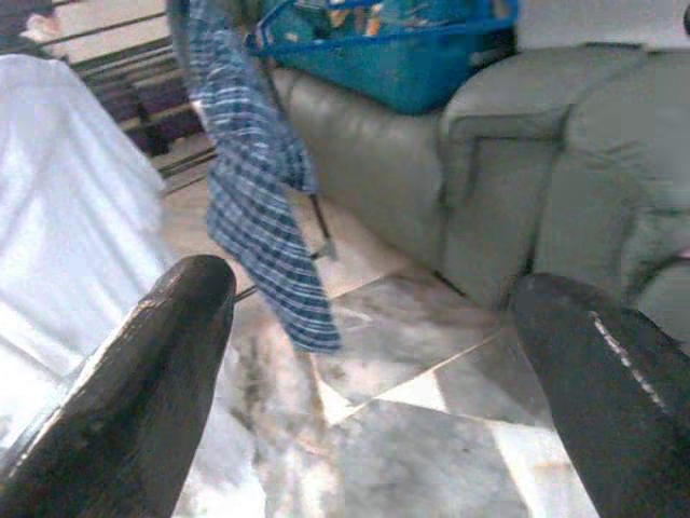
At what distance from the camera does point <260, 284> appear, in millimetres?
487 millimetres
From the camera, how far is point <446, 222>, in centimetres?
91.1 centimetres
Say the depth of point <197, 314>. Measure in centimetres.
7.7 centimetres
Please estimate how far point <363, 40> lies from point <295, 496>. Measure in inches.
34.1 inches
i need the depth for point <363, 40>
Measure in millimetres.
848 millimetres
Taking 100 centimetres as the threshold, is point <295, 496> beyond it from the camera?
no
